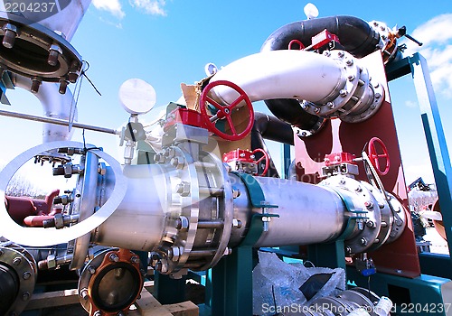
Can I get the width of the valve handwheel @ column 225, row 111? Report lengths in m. 0.27 m
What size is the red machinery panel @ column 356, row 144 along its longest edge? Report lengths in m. 1.49 m
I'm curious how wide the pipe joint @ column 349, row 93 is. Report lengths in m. 0.48 m
